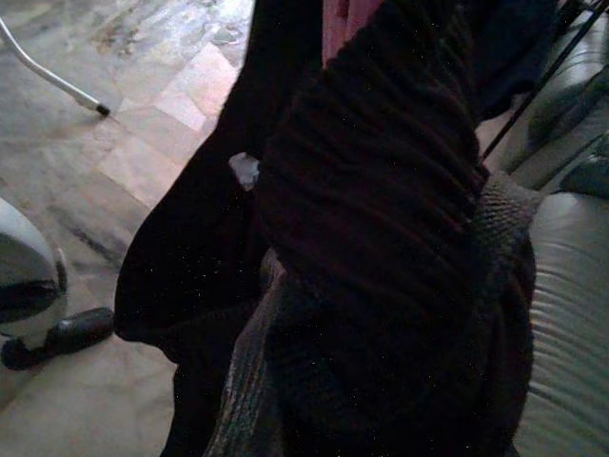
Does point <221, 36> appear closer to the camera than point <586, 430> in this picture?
no
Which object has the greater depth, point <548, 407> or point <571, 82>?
point <571, 82>
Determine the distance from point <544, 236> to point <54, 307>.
0.716 m
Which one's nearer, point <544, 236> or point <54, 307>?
point <54, 307>
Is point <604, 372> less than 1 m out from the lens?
yes
